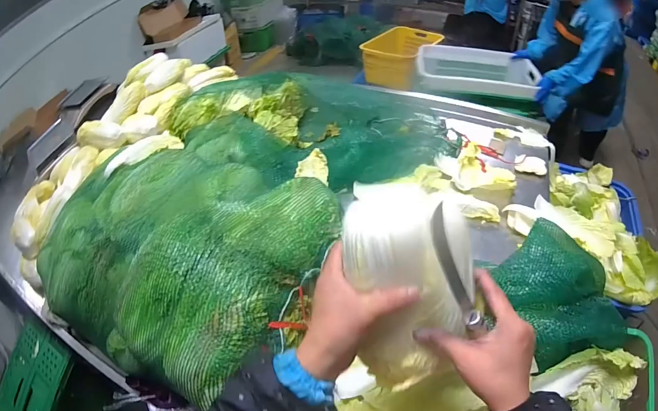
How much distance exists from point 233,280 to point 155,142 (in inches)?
17.95

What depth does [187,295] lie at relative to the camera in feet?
1.509

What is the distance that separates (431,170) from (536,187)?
0.956 ft

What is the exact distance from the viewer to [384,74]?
9.234 feet

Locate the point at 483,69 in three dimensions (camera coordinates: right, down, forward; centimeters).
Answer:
(74.2, -72.6, 165.7)

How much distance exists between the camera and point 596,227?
71.7cm

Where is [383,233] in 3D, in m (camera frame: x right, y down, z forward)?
(0.044, 0.023, 0.289)

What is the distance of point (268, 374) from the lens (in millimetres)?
278

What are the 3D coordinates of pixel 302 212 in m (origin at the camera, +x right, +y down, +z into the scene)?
(-0.043, 0.011, 0.585)

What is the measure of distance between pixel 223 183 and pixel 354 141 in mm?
444

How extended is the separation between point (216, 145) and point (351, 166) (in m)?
0.375

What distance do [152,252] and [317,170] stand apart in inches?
19.72

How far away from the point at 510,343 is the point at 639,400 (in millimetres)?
859

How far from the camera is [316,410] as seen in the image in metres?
0.283

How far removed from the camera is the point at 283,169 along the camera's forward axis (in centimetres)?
91.2

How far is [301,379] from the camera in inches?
11.11

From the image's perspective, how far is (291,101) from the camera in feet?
3.542

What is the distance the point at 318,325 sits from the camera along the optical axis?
12.00 inches
